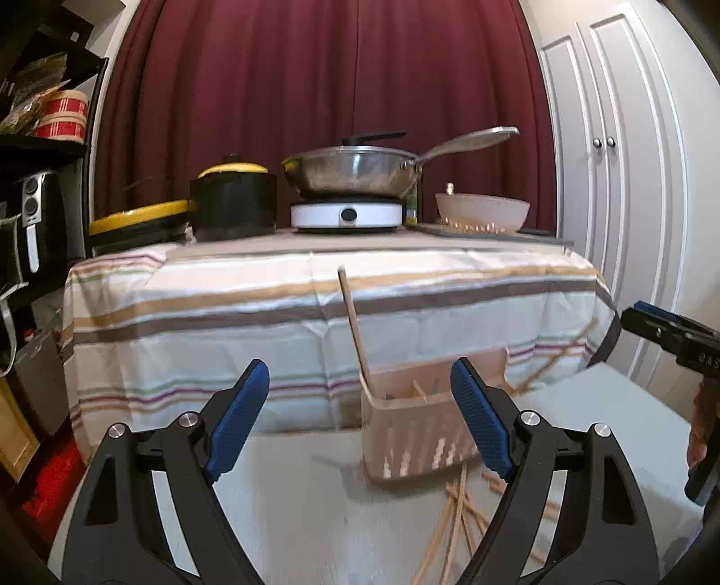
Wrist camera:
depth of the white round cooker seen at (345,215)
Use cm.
49.6 cm.
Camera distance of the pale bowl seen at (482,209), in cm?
50.7 cm.
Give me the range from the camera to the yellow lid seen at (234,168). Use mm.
492 mm.
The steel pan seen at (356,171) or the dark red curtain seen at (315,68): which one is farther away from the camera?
The dark red curtain.
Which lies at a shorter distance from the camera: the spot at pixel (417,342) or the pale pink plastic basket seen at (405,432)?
The pale pink plastic basket seen at (405,432).
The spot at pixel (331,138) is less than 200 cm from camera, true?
Yes.
